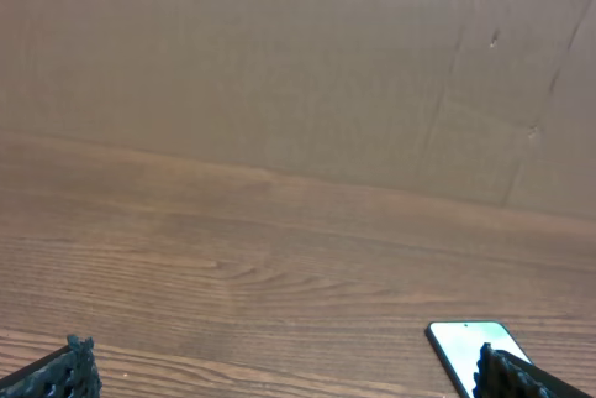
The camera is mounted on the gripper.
### How far off are the gripper fingertips from the phone, in m? Roughly is fine.
Approximately 0.29 m.

